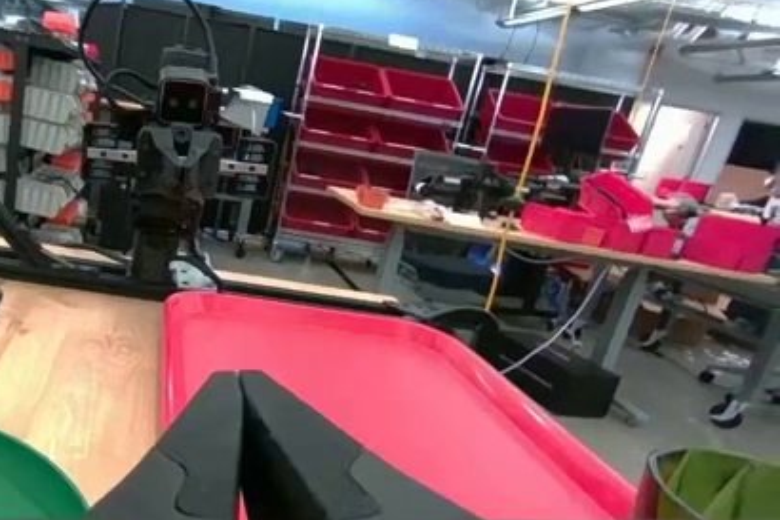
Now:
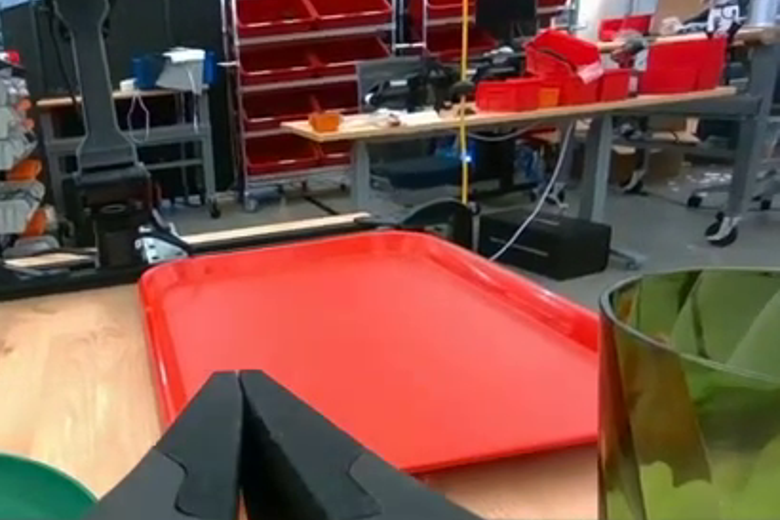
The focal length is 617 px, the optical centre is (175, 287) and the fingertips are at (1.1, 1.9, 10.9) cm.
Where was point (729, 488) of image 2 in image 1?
out of view
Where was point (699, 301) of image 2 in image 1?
[745, 491]
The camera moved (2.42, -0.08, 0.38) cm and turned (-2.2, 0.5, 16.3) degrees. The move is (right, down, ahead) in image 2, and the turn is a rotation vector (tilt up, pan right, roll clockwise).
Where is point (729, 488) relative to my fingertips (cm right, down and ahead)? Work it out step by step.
In image 1: out of view, so can't triangulate
Estimated depth: about 16.6 cm
Right of the camera: about 15.1 cm
Down from the camera: about 5.5 cm
Offset = (right, down, depth) - fingertips = (15.1, 5.5, 16.6) - (1.1, 1.9, 10.9) = (14.0, 3.6, 5.7) cm
Would the fingertips close on that exact spot? no
